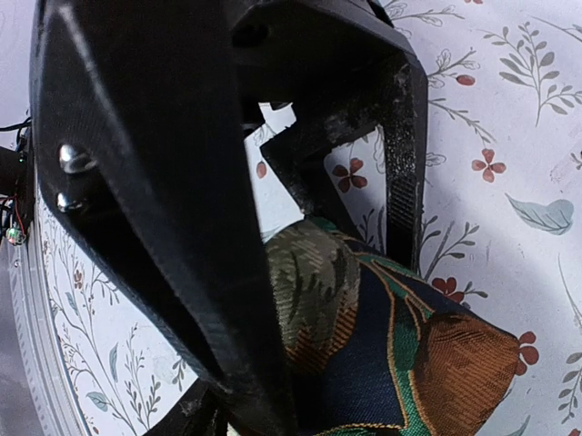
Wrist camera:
- How far does the surface at column 65, row 418 lie from the point of view of this shot?
[A] 29.3 cm
[B] 18.9 cm
- B
- Which is at a greater distance from the camera, the surface at column 425, row 293 or the surface at column 283, row 199?
[A] the surface at column 283, row 199
[B] the surface at column 425, row 293
- A
- What's the distance between the surface at column 425, row 293 and the surface at column 65, row 418?
[A] 15.1 cm
[B] 141.5 cm
[C] 31.8 cm
[D] 67.1 cm
- C
- What's the distance to the surface at column 100, row 222 from the camera position?
[A] 5.6 cm
[B] 3.8 cm
[C] 8.4 cm
[D] 2.5 cm
- A
- Does the camera see the surface at column 22, row 226 at a greater distance than the surface at column 307, row 76?
[A] Yes
[B] No
- A
- I need to know if the surface at column 522, row 38 is closer than 5 cm to the camera.
[A] No
[B] Yes
- A
- Estimate the true distance between the surface at column 307, row 76 and the surface at column 522, row 38.
[A] 10.9 cm
[B] 2.5 cm
[C] 5.2 cm
[D] 22.7 cm
- A
